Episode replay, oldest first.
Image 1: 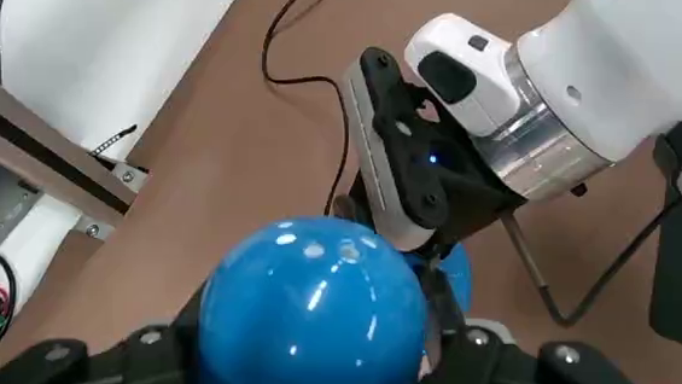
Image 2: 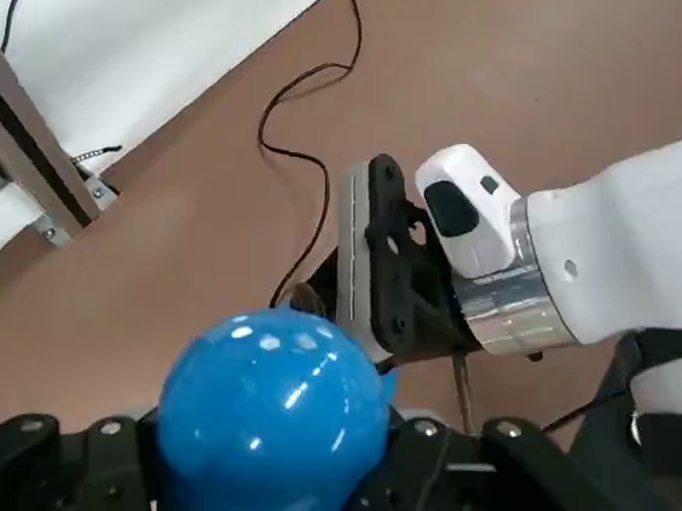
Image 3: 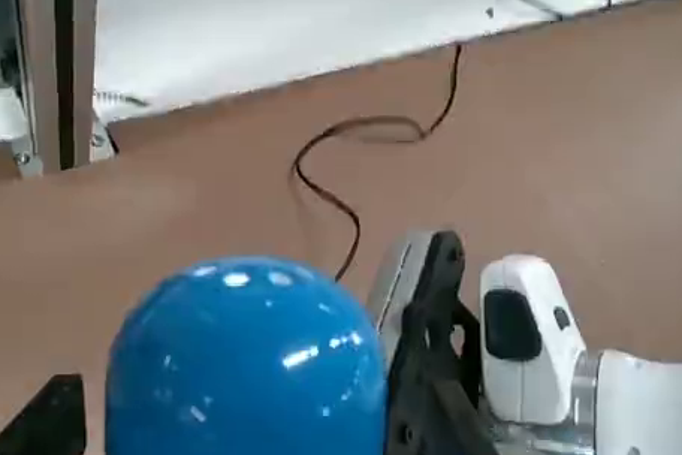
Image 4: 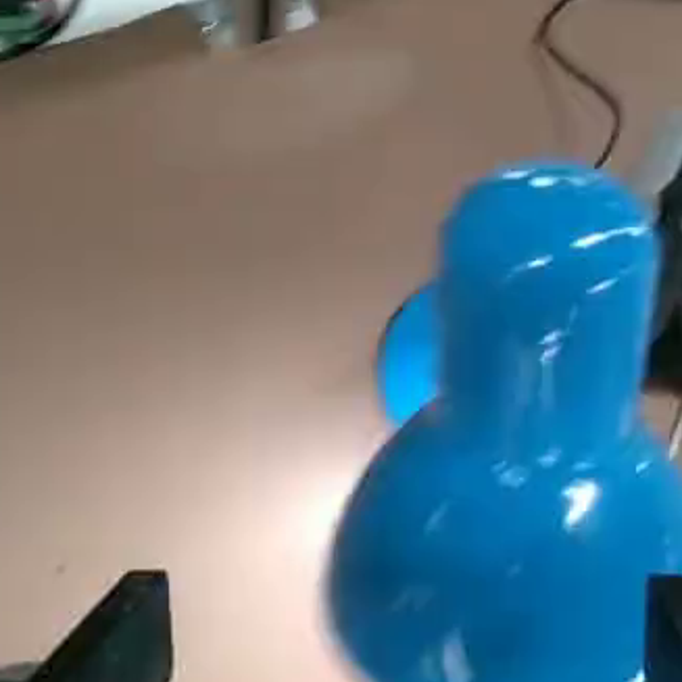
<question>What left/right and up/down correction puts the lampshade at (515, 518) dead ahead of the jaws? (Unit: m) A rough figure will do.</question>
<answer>0.02 m to the right / 0.00 m up</answer>
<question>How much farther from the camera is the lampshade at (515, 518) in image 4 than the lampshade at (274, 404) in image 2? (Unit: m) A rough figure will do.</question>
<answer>0.09 m</answer>
